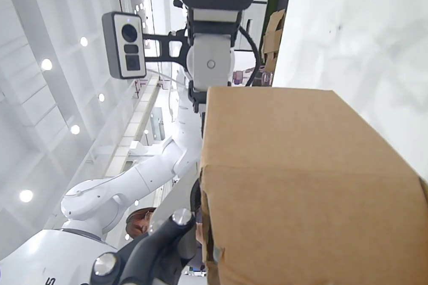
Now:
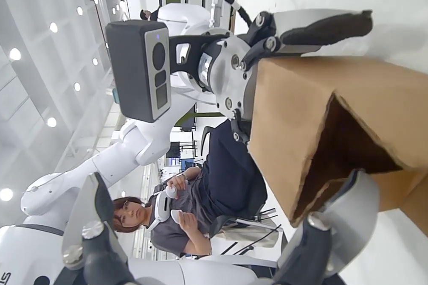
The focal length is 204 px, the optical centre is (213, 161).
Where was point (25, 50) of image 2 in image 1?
[56, 61]
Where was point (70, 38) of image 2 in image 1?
[98, 52]
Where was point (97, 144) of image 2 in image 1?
[116, 152]
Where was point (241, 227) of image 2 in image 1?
hidden
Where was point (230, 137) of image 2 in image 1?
hidden
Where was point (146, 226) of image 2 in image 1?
hidden
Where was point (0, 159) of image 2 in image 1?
[24, 162]
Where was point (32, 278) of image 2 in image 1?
out of view
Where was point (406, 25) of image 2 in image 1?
out of view
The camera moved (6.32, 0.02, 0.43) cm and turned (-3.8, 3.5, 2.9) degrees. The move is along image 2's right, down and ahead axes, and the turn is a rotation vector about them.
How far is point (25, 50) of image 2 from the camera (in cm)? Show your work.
In image 1: (56, 61)
Lens distortion: too large to triangulate
Depth: about 407.0 cm
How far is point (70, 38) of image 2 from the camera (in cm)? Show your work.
In image 1: (98, 52)
Lens distortion: too large to triangulate
Depth: about 522.3 cm
